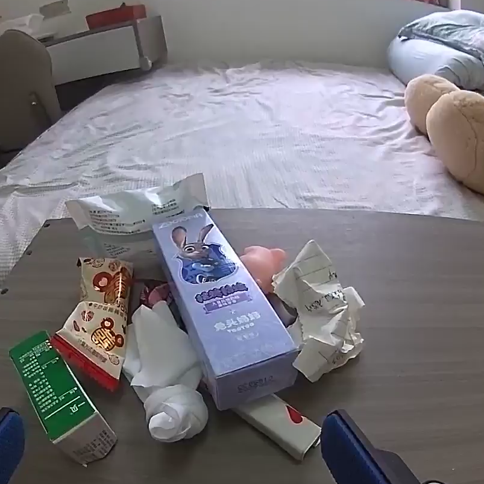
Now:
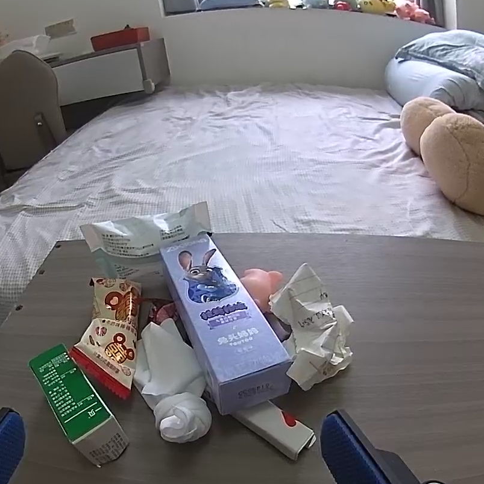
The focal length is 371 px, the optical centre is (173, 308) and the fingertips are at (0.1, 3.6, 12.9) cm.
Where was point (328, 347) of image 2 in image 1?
[338, 334]
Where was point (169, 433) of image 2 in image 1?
[158, 434]
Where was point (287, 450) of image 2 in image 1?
[292, 449]
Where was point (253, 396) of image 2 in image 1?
[254, 389]
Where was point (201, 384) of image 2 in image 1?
[197, 375]
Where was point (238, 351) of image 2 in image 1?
[238, 338]
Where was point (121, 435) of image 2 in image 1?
[108, 432]
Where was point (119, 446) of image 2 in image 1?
[106, 444]
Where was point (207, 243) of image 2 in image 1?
[203, 218]
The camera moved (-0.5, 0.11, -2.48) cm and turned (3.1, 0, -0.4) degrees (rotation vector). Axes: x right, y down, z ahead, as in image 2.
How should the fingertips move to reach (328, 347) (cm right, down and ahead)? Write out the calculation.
In image 1: (338, 334)
Lens distortion: large, but it mostly cancels out here
With the camera's turn undone = (338, 334) rotated by (-3.1, 0, 0.4) degrees = (339, 355)
Parallax in x = 339 - 328 = 11 px
Pixels from centre = 339 - 173 = 166 px
Depth = (focal length * move right - pixels from centre * move ahead) / parallax = (371 * (-0.5) - 166 * (-2.48)) / 11 = (-185.5 - (-411.68)) / 11 = 226.18 / 11 = 20.6 cm
Right of the camera ≈ 9.1 cm
Down from the camera ≈ 2.3 cm
From the fingertips = (right, down, depth) - fingertips = (9.1, 2.3, 20.6) - (0.1, 3.6, 12.9) = (9.0, -1.3, 7.7) cm
Between the fingers? no
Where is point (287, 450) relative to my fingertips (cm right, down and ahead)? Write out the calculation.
In image 1: (292, 449)
Lens distortion: large, but it mostly cancels out here
With the camera's turn undone = (292, 449) rotated by (-3.1, 0, 0.4) degrees = (294, 473)
Parallax in y = 473 - 450 = 23 px
Pixels from centre = 473 - 308 = 165 px
Depth = (focal length * move down - pixels from centre * move ahead) / parallax = (371 * 0.11 - 165 * (-2.48)) / 23 = (40.81 - (-409.2)) / 23 = 450.01 / 23 = 19.6 cm
Right of the camera ≈ 6.6 cm
Down from the camera ≈ 8.2 cm
From the fingertips = (right, down, depth) - fingertips = (6.6, 8.2, 19.6) - (0.1, 3.6, 12.9) = (6.5, 4.6, 6.7) cm
Between the fingers? no
